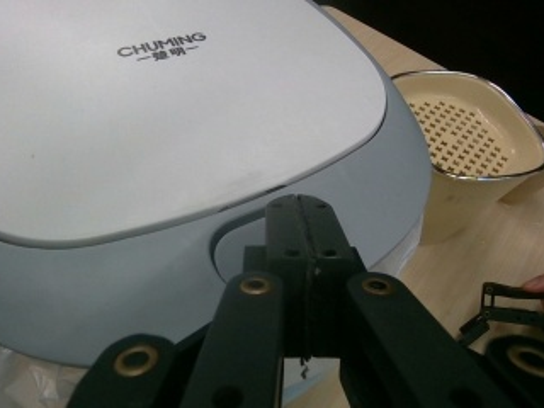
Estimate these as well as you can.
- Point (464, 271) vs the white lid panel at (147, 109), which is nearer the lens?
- The white lid panel at (147, 109)
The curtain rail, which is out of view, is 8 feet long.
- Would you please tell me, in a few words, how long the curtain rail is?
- 8 feet
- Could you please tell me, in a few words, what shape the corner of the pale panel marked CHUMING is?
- Smoothly rounded
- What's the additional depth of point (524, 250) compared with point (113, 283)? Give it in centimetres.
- 33.9 centimeters
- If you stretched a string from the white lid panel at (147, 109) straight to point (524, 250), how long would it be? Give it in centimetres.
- 46.6 centimeters
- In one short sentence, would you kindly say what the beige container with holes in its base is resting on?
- The beige container is resting on a light wood-coloured surface.
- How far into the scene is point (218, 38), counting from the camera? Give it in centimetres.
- 15.5 centimeters
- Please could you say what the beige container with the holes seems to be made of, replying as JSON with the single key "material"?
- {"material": "plastic"}
